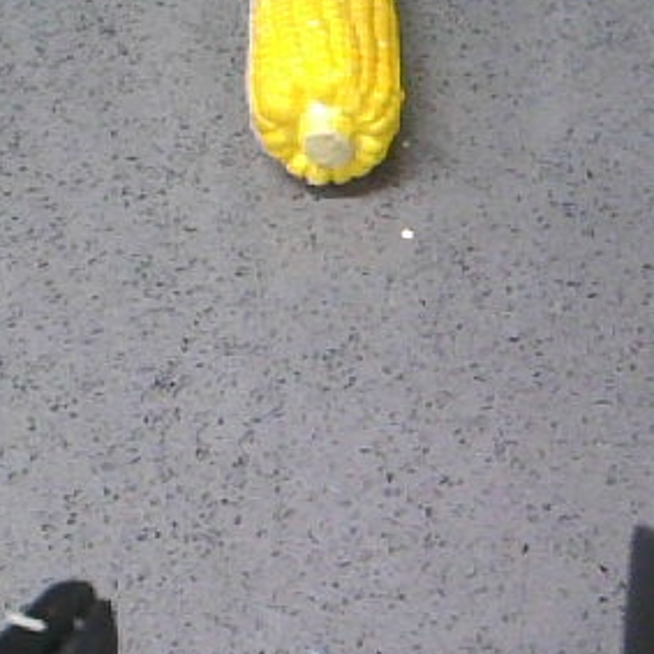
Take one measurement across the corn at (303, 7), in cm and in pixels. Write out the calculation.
Actual span ~ 4.7 cm
Endpoints: (250, 12), (393, 1)
Span in pixels = sqrt((393 - 250)**2 + (12 - 1)**2) = 143 px
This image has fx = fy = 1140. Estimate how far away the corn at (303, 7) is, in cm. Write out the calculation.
Depth = focal length * actual span / span in pixels = 1140 * 4.7 / 143 = 37.5 cm
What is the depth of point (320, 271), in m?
0.36
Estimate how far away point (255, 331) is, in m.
0.34
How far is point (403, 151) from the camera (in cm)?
38.9
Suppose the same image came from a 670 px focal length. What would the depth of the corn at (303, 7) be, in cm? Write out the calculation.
Depth = focal length * actual span / span in pixels = 670 * 4.7 / 143 = 22.0 cm
